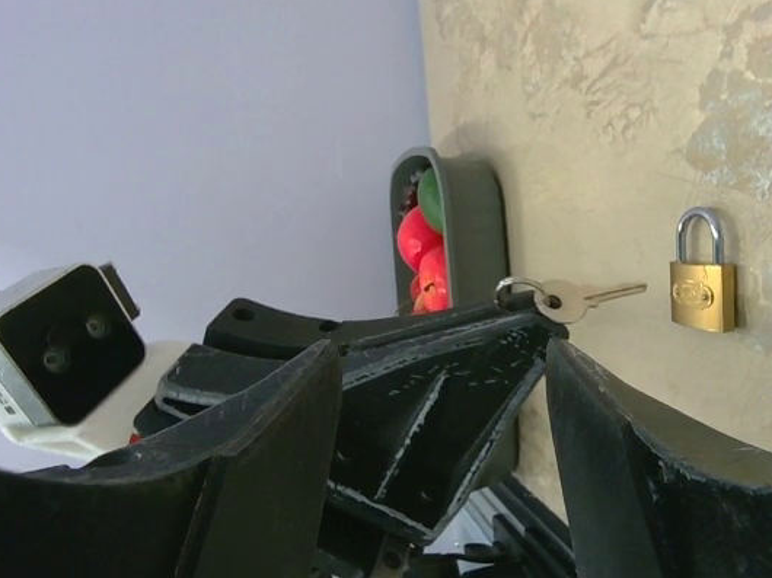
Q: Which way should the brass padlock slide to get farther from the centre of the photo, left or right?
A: right
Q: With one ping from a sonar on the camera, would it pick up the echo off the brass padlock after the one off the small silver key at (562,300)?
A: yes
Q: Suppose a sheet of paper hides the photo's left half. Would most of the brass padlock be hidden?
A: no
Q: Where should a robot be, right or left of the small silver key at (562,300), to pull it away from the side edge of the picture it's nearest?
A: left
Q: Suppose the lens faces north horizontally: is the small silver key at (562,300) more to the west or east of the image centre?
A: east
